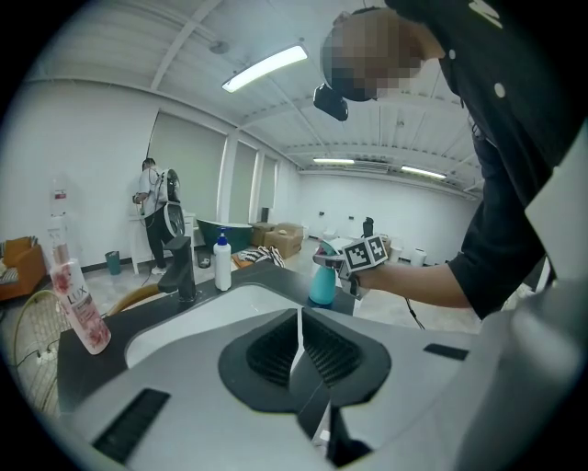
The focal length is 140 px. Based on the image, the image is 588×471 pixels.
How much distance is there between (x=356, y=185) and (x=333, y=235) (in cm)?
186.8

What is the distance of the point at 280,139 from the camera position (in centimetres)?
333.1

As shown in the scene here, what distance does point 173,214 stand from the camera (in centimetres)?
124.2

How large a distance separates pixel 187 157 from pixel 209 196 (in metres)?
0.913

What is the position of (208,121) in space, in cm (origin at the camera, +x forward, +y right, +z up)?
(202.0, -173.7, 227.6)

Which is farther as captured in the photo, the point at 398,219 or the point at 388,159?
the point at 398,219

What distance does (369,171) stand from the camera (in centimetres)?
371.2

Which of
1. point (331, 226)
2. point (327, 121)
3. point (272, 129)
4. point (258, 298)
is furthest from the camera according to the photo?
point (331, 226)

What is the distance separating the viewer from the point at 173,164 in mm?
1824

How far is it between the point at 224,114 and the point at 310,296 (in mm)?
3360

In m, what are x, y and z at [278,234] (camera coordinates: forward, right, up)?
(3.028, -0.361, 0.037)

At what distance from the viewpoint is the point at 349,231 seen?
4.592 metres

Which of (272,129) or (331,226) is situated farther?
(331,226)

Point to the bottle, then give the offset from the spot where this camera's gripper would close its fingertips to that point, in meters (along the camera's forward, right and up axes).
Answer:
[322, 281], offset (0.304, 0.075, -0.087)

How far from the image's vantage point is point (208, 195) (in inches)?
103.11

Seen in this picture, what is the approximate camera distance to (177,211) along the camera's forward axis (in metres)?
1.291

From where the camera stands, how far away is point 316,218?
16.679 ft

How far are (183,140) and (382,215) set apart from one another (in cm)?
544.4
